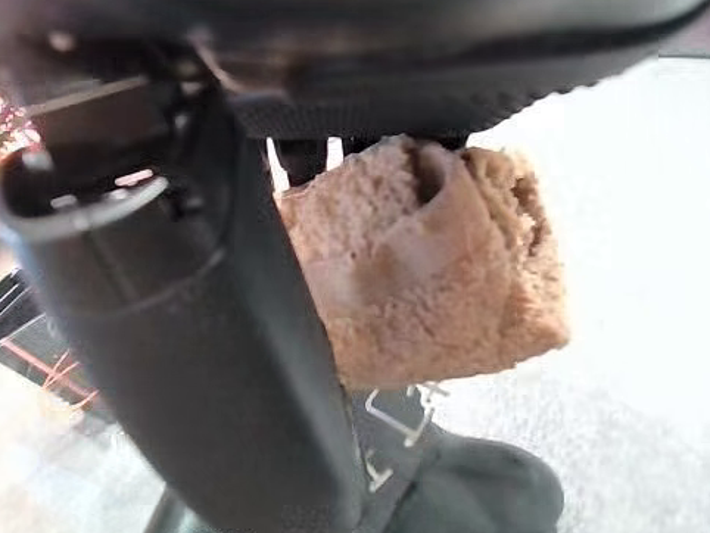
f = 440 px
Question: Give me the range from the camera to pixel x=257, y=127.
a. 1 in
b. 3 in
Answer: b. 3 in

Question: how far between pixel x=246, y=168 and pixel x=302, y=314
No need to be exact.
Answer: 1 in

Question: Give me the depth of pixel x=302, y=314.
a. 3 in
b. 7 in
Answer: a. 3 in

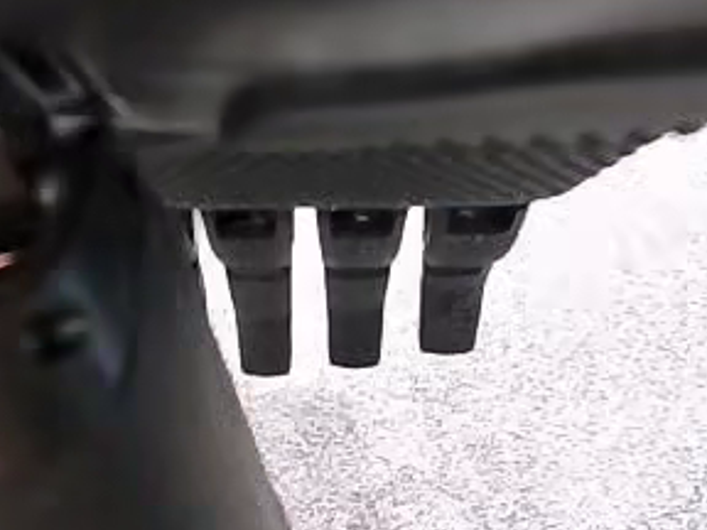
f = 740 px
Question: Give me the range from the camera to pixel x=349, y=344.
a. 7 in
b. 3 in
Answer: a. 7 in

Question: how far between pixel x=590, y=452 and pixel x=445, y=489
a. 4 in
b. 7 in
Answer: a. 4 in

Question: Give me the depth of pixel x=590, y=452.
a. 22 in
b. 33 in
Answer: a. 22 in

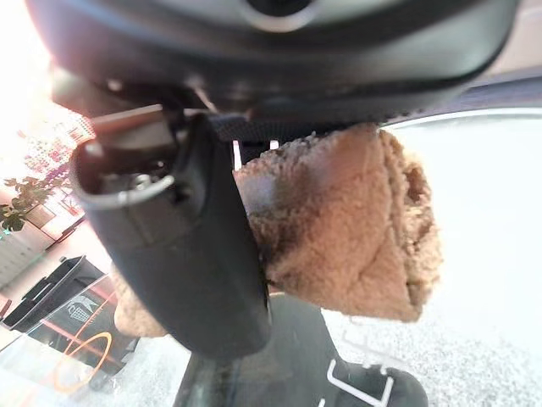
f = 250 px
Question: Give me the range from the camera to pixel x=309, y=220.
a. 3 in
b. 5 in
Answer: a. 3 in

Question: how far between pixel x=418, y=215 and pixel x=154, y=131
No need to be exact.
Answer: 3 in

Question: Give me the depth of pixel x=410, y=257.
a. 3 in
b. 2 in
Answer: a. 3 in

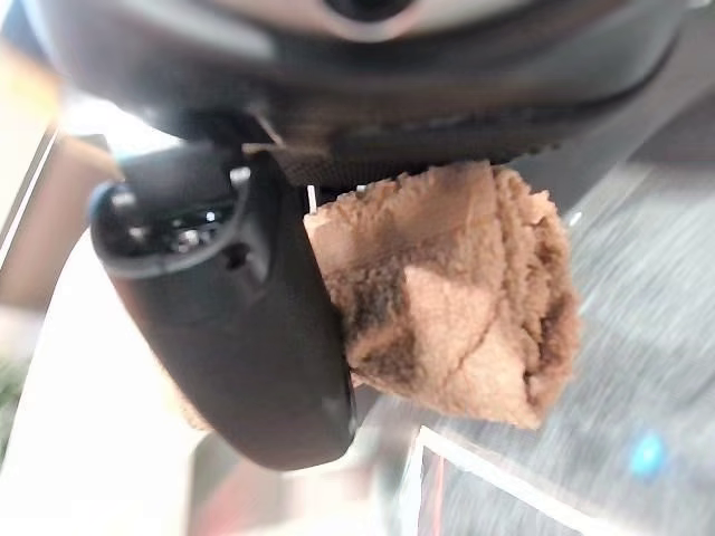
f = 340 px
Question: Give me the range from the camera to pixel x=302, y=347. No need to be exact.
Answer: 3 in

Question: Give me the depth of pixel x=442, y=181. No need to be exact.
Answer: 3 in

